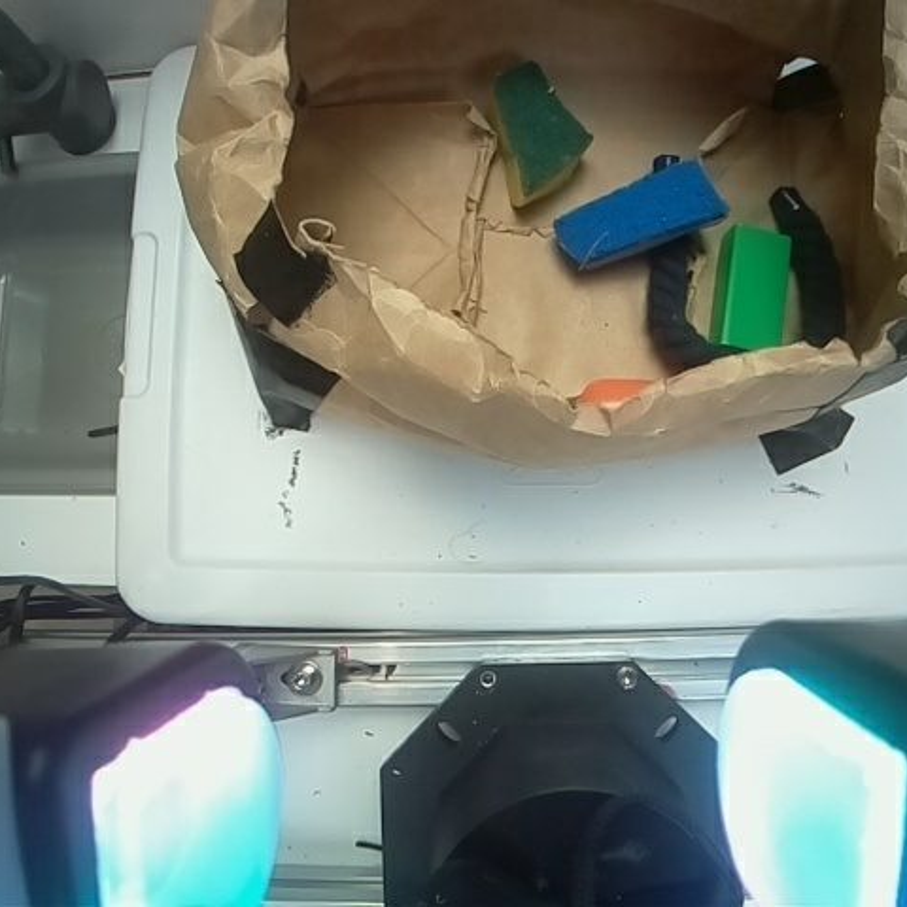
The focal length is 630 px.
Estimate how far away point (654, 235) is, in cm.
26.4
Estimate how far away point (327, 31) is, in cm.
25.4
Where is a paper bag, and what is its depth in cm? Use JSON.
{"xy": [361, 235], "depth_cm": 29.5}
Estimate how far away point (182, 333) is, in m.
0.300
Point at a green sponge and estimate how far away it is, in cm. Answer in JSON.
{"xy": [543, 140], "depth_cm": 27.3}
